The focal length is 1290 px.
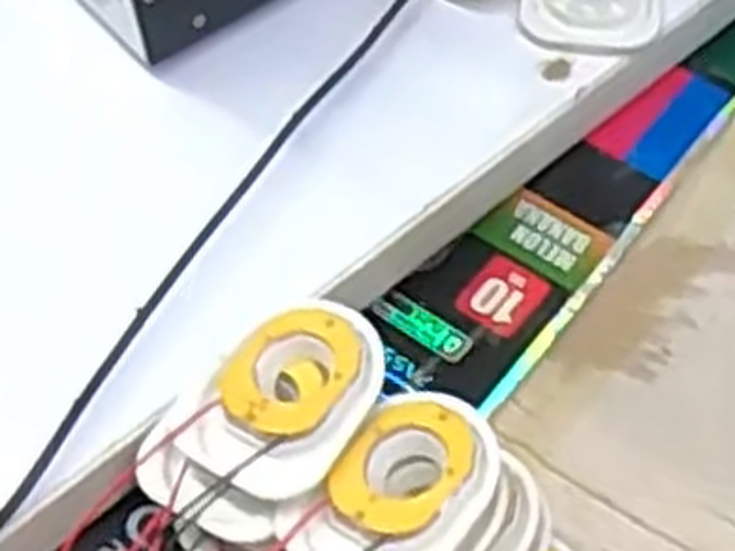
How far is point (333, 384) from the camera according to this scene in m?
0.354

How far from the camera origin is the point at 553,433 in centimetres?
39.3

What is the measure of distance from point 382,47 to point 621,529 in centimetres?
17.9

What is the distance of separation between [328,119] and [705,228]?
13.3 centimetres

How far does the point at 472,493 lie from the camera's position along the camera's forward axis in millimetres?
329

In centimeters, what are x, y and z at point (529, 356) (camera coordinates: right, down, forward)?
(5.2, 2.5, 41.1)

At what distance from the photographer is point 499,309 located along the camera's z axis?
42.2cm

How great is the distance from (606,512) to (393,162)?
13.1 cm

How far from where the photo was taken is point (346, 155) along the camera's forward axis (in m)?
0.425

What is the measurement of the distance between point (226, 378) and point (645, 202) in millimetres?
166

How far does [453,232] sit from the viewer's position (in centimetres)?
42.8

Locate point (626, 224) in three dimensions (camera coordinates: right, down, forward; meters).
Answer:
(0.089, -0.017, 0.434)

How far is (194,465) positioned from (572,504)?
111 millimetres

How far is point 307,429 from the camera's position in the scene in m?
0.346

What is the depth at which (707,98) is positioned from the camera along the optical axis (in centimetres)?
46.4

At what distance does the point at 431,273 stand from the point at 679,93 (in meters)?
0.119

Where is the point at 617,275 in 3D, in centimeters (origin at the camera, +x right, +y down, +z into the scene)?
(8.3, 0.0, 42.5)

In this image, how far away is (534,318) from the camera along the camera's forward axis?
41.9 cm
